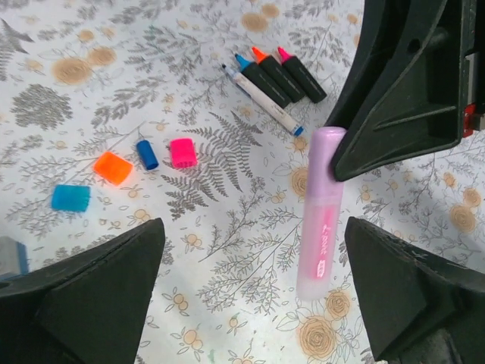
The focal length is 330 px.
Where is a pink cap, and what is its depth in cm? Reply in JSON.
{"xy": [182, 145], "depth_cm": 36.8}
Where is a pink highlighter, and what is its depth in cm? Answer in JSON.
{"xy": [322, 201], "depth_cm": 19.7}
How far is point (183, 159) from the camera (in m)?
0.36
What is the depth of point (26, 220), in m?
0.31
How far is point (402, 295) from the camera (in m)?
0.09
